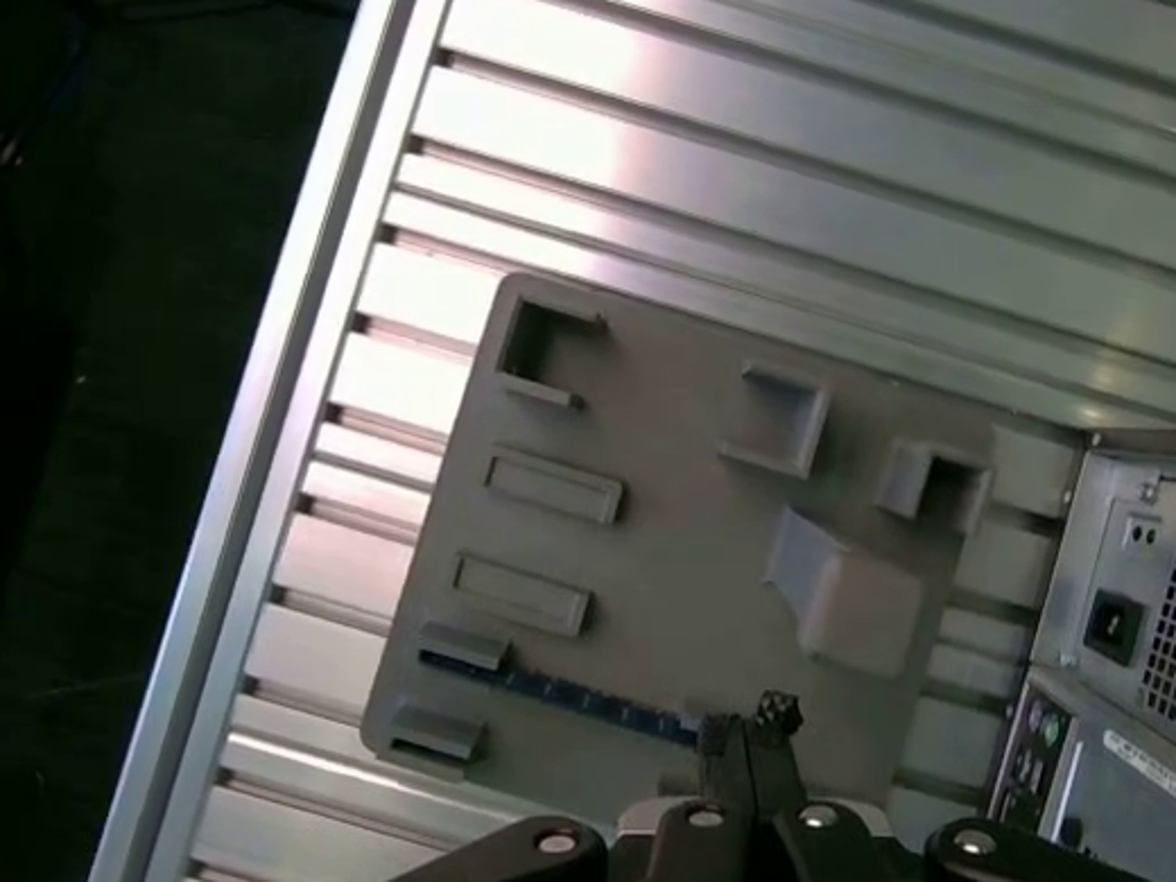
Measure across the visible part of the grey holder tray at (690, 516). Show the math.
Real size ~ 20.7 cm
Edge pixels: (612, 816), (761, 337)
Size in the image = sqrt((761 - 612)**2 + (816 - 337)**2) = 502 px
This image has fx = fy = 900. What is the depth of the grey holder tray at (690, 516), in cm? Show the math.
Distance = focal length * real size / size in the image = 900 * 20.7 / 502 = 37.1 cm
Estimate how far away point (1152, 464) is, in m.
0.34
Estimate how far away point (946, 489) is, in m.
0.36
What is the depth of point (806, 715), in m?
0.37
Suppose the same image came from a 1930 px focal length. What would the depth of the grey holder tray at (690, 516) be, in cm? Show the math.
Distance = focal length * real size / size in the image = 1930 * 20.7 / 502 = 79.6 cm
